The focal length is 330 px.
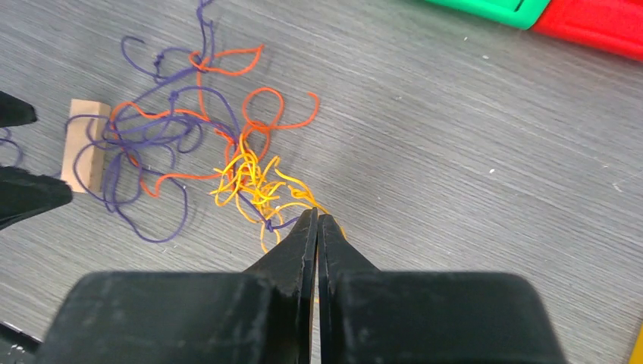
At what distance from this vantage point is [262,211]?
10.55 inches

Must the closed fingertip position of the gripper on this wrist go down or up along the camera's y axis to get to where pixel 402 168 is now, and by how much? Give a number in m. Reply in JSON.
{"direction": "up", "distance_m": 0.028}

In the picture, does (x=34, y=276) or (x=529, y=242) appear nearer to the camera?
(x=529, y=242)

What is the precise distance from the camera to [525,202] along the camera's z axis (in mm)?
256

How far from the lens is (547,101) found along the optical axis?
25.7 cm

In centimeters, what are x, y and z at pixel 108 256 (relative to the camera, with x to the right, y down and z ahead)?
(-18.2, 6.2, 27.5)

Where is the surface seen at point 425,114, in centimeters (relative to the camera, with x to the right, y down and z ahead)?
(8.1, -5.5, 26.2)

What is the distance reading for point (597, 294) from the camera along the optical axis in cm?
25.2

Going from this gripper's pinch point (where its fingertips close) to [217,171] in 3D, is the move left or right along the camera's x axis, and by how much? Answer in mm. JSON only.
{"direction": "left", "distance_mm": 85}

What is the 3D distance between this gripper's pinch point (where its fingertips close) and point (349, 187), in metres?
0.118

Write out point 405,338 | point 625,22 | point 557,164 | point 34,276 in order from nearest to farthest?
point 405,338 → point 625,22 → point 557,164 → point 34,276

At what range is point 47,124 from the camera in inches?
11.04

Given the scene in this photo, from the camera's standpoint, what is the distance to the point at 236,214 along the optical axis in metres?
0.270

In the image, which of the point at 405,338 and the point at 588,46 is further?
the point at 588,46

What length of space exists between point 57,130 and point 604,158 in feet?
1.480

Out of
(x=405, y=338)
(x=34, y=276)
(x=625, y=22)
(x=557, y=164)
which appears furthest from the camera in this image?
(x=34, y=276)

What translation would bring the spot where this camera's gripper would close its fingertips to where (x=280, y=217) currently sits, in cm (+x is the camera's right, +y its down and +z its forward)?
(-3.2, 1.1, 11.8)

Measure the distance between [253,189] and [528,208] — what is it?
0.721 ft

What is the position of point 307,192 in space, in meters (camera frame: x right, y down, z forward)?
(-0.013, 0.008, 0.266)

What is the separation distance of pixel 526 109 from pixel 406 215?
0.416ft

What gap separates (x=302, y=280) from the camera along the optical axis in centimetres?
7.5

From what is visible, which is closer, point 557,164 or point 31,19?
point 557,164

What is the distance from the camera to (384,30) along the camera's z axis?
10.44 inches

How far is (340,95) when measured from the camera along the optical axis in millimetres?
266

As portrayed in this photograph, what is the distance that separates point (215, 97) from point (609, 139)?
0.316 m

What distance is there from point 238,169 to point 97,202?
12.6 cm

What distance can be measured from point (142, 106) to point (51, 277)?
0.544 feet
